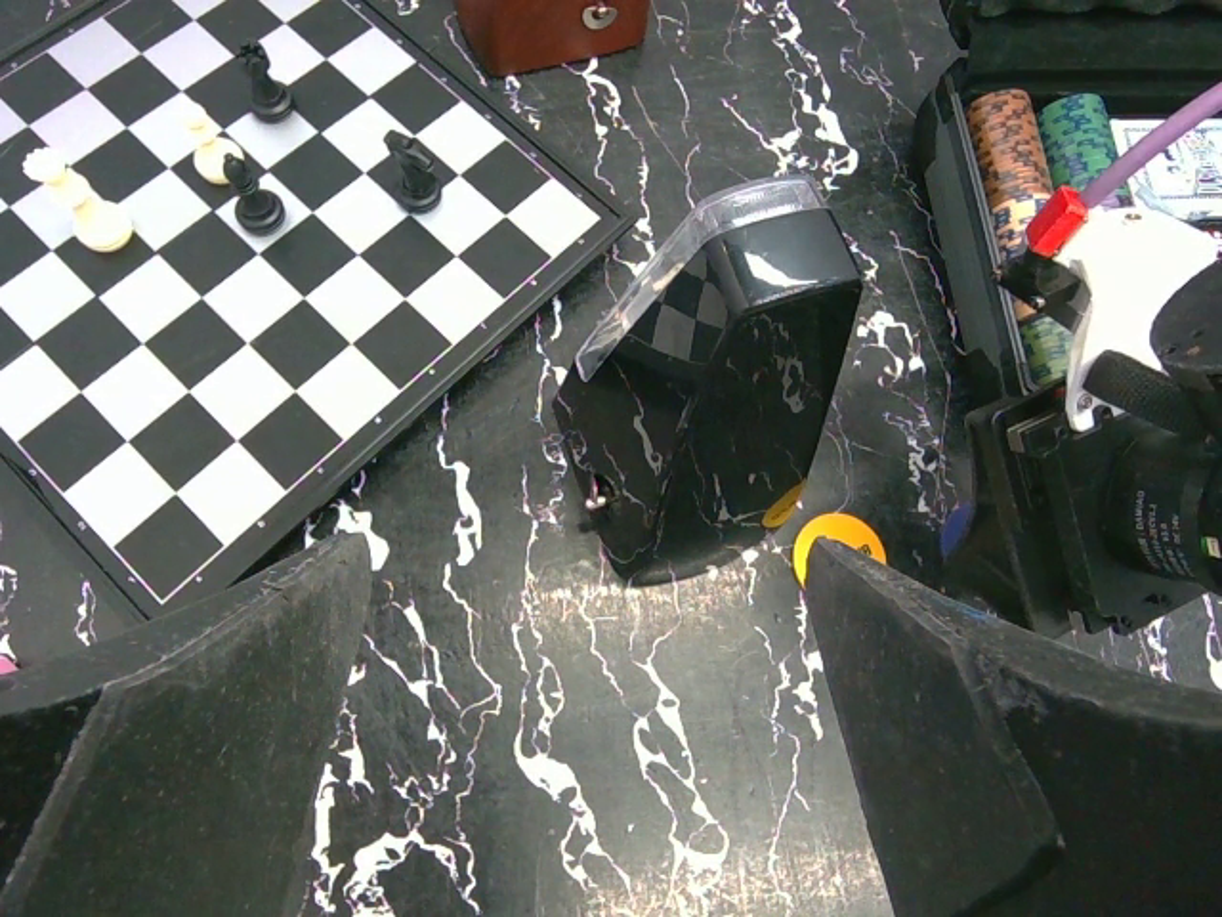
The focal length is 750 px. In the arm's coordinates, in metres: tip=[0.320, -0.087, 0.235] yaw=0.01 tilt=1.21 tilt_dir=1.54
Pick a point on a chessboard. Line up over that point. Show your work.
Chessboard: at (201, 377)
Where the gripper would land: (551, 653)
Offset right in the picture ≈ -0.173 m
Offset up in the picture ≈ 0.126 m
Picture right, in the arm's axes = (cos(yaw), sin(yaw)) = (cos(0.01), sin(0.01)) = (1.000, 0.010)
Picture up, in the arm's axes = (-sin(yaw), cos(yaw)) = (-0.010, 1.000)
Move = offset right · picture right + offset up · picture up = -0.173 · (1.000, 0.010) + 0.126 · (-0.010, 1.000) = (-0.174, 0.124) m
Target = tip + move = (0.320, -0.087) + (-0.174, 0.124) = (0.146, 0.037) m
Distance to move = √((-0.174)² + 0.124²) = 0.214 m
Lined up before moving (within 0.02 m)? 0.214 ≥ 0.02, so no
